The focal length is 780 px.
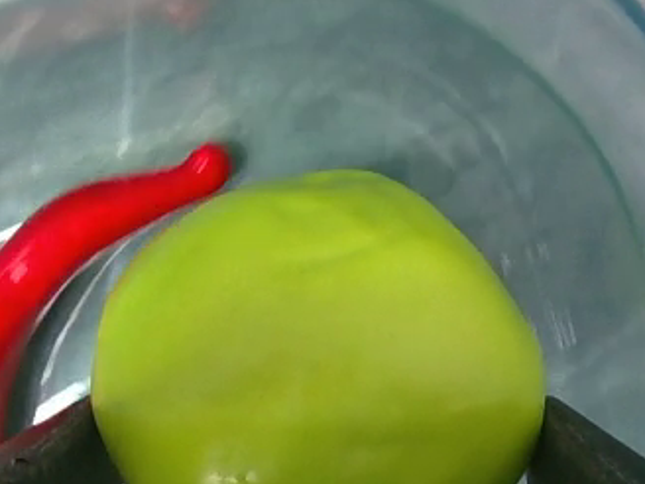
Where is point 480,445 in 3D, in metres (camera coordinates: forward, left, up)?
(0.115, -0.024, -0.031)

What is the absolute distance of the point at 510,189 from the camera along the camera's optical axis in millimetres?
183

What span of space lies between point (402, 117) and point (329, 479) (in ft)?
0.33

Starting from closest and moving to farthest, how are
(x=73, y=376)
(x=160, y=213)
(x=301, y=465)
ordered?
(x=301, y=465) < (x=160, y=213) < (x=73, y=376)

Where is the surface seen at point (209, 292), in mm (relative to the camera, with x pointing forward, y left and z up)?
(116, 17, -8)

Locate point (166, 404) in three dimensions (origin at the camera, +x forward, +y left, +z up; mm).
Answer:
(113, 23, -24)

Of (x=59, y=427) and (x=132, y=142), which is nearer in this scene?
(x=59, y=427)

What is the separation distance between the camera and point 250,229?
0.12 m

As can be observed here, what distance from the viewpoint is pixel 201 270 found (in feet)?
0.39

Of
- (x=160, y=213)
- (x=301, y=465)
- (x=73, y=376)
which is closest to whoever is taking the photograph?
(x=301, y=465)

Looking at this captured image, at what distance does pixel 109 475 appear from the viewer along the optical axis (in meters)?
0.13

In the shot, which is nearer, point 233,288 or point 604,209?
point 233,288

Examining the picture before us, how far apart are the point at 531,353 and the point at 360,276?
0.04 meters

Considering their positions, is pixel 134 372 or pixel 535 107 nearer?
pixel 134 372

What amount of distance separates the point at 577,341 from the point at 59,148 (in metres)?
0.14

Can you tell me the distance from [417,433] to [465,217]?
0.276 ft

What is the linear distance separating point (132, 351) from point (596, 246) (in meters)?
0.12

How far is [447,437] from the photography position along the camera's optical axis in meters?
0.11

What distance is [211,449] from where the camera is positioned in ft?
0.36

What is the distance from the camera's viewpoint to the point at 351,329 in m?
0.11

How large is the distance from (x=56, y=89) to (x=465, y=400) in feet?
0.42

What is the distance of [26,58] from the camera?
0.619ft

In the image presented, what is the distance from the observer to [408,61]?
0.592 ft
